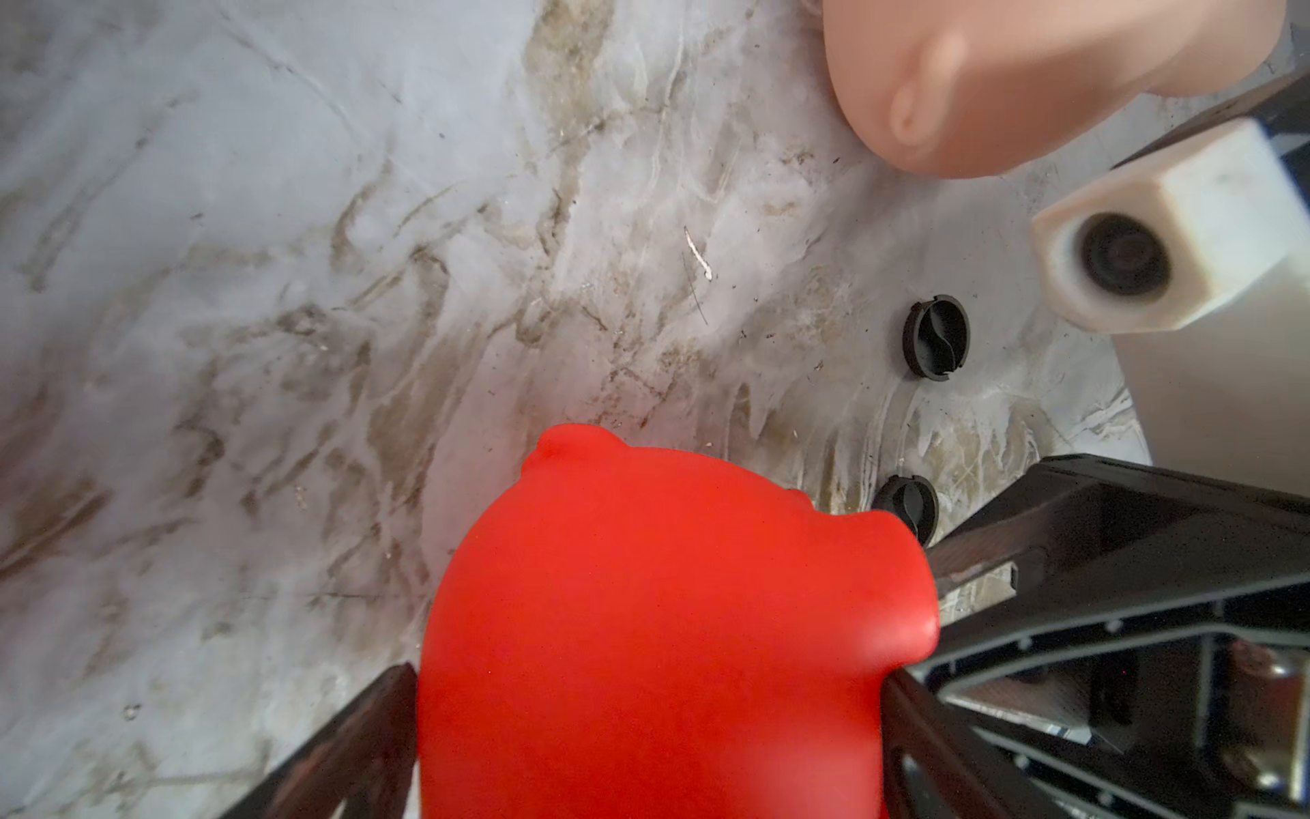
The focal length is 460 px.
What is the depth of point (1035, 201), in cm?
23.3
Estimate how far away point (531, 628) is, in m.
0.075
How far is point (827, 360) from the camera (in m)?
0.193
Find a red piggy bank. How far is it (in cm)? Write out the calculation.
Location: (671, 626)
Opposite edges: (429, 622), (937, 622)
Size in pixels = 937 - 429 = 508 px
Physical size: about 9.0 cm
Distance = focal length * physical size / size in pixels = 460 * 9.0 / 508 = 8.1 cm
